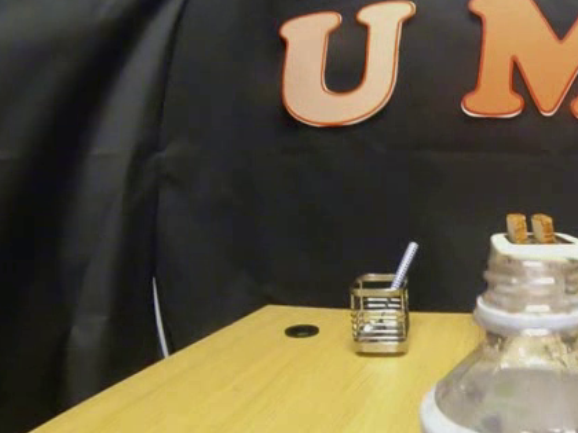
Relative to the wooden table seen at (208, 428), how far back does point (478, 91) sit?
(A) 18 centimeters (B) 33 centimeters
Answer: B
Given 58 centimeters, is point (399, 252) nearer the camera than that?
(A) No (B) Yes
Answer: A
Between point (226, 264) and point (475, 149), which is nearer the lens?
(A) point (226, 264) (B) point (475, 149)
Answer: B
Distance, point (399, 252) to point (478, 91)?
(A) 24 centimeters (B) 91 centimeters (C) 37 centimeters (D) 58 centimeters
Answer: C
What's the camera depth reading for point (395, 169)?
(A) 82 centimeters (B) 162 centimeters
Answer: A
What depth does the camera see point (300, 386) at?
(A) 49 centimeters (B) 28 centimeters (C) 16 centimeters
Answer: A
